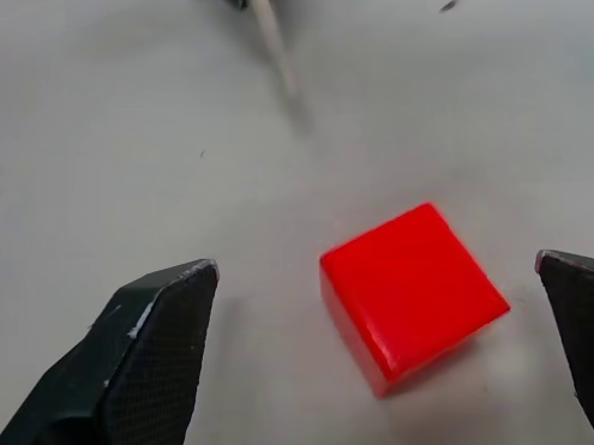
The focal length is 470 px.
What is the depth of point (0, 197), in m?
0.13
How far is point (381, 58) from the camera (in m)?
0.16
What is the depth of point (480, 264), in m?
0.12
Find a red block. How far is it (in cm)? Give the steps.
Location: (407, 293)
Edges: (365, 234), (444, 353)
Span in the image = √((444 − 365)² + (353 − 234)²) = 143 px
Real span ≈ 3.0 cm
Distance from the camera = focal length × real span ÷ span in the image = 470 × 3.0 ÷ 143 = 9.9 cm
